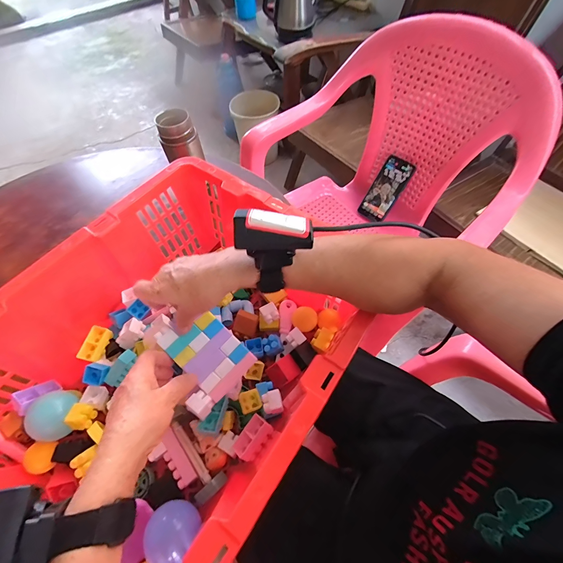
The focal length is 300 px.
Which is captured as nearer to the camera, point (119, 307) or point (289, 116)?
point (119, 307)

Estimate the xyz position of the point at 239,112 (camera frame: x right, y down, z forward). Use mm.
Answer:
(-171, -691, 1214)

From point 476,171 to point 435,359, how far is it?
854 mm

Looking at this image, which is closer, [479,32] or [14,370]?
[14,370]

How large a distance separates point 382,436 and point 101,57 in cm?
248.5

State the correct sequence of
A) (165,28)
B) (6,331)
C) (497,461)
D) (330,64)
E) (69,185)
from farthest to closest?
(165,28), (330,64), (69,185), (6,331), (497,461)

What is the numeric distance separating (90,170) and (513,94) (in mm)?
868

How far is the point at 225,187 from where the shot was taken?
404mm

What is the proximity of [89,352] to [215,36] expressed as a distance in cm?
197.7

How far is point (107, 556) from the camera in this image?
0.202 metres

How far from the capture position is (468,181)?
1055 millimetres

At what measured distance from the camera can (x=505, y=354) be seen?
234mm

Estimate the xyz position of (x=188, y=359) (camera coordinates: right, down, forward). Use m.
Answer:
(-0.114, 0.095, 0.363)

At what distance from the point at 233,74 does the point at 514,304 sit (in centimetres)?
141.7

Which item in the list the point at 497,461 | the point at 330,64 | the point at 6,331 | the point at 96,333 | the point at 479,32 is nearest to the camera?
the point at 497,461

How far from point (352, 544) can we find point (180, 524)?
208mm

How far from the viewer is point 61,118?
1596 millimetres

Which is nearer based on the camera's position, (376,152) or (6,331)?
(6,331)

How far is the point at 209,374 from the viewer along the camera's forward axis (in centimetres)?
36.1

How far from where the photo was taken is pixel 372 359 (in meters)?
0.509

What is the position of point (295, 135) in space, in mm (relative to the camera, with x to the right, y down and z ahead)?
(53, -533, 1088)

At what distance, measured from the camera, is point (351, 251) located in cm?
28.0

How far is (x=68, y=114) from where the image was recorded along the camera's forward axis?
1.608 meters
